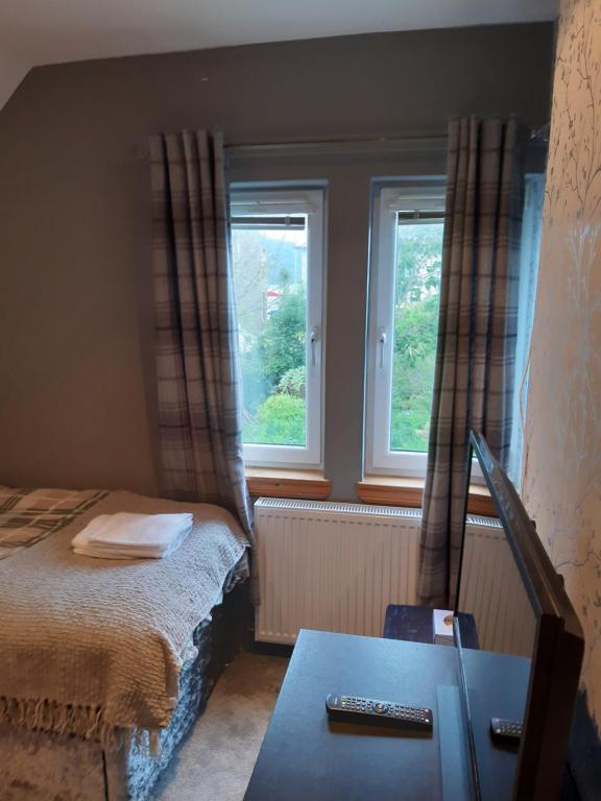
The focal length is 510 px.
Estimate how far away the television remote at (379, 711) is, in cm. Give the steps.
Endpoints: (325, 706), (433, 718)
True span ≈ 21.7 cm
Apparent span = √((433 - 325)² + (718 - 706)²) = 109 px
Distance from the camera = focal length · true span / apparent span = 510 · 21.7 / 109 = 101.5 cm
